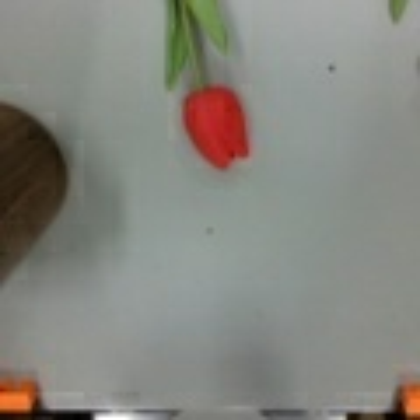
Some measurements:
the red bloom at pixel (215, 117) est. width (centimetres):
3.1
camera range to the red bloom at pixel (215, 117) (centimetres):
28.5
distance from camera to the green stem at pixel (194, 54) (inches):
11.2
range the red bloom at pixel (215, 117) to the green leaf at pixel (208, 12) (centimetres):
5.2
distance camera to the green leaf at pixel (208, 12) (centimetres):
26.2
